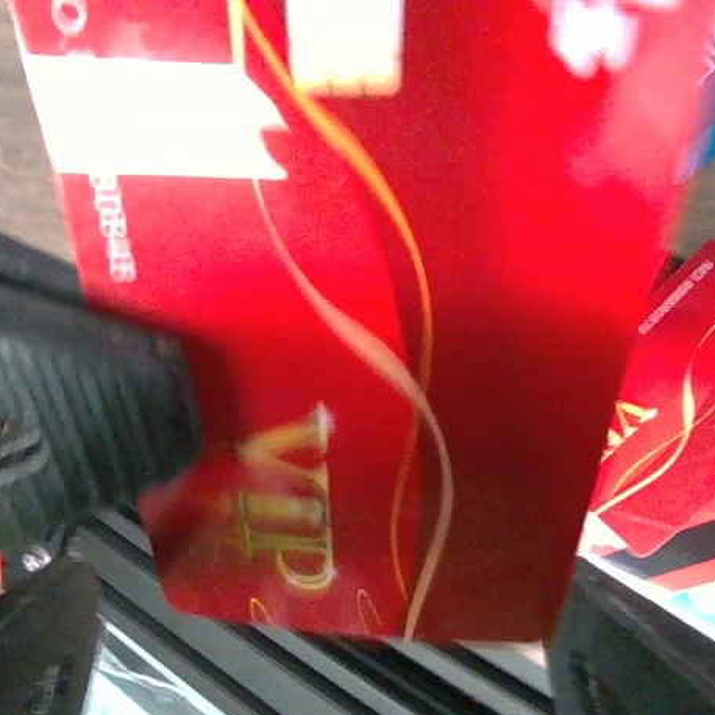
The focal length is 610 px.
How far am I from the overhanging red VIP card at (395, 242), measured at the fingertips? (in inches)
2.5 inches
